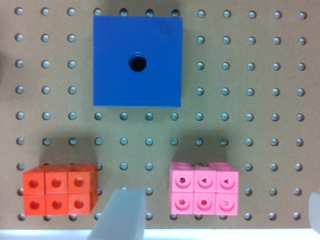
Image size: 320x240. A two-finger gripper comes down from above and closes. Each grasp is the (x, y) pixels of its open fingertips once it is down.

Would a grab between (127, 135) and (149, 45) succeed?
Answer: No

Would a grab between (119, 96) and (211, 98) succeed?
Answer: No

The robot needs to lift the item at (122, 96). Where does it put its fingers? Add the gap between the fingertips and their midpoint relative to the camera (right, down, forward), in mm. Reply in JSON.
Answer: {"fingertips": [[91, 64], [184, 66]], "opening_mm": 90, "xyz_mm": [-22, -52, 297]}

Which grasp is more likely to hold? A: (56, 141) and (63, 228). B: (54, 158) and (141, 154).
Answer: A

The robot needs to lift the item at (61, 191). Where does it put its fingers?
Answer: [[65, 153], [66, 216]]

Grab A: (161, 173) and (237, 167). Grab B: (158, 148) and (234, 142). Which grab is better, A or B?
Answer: A

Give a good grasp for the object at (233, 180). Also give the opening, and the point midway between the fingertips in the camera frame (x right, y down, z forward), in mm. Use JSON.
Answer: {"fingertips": [[199, 215], [200, 152]], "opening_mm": 62, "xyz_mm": [38, 64, 302]}

